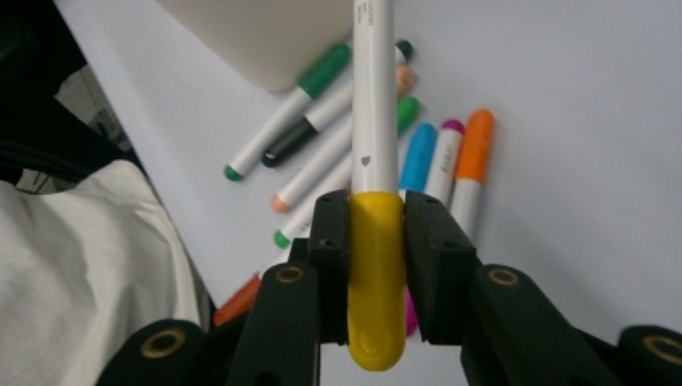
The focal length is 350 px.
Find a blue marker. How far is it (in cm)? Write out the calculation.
Position in the image: (422, 143)
Edge pixels: (405, 158), (430, 164)
Size in pixels = sqrt((430 - 405)**2 + (164 - 158)**2) = 26 px
Physical size ~ 1.6 cm
Depth = focal length * physical size / size in pixels = 350 * 1.6 / 26 = 21.5 cm
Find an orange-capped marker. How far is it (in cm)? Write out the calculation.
Position in the image: (475, 153)
Edge pixels: (457, 168), (485, 175)
Size in pixels = sqrt((485 - 457)**2 + (175 - 168)**2) = 29 px
Physical size ~ 1.7 cm
Depth = focal length * physical size / size in pixels = 350 * 1.7 / 29 = 20.5 cm
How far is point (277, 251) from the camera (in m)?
0.253
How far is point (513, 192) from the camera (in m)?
0.208
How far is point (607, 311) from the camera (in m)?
0.178
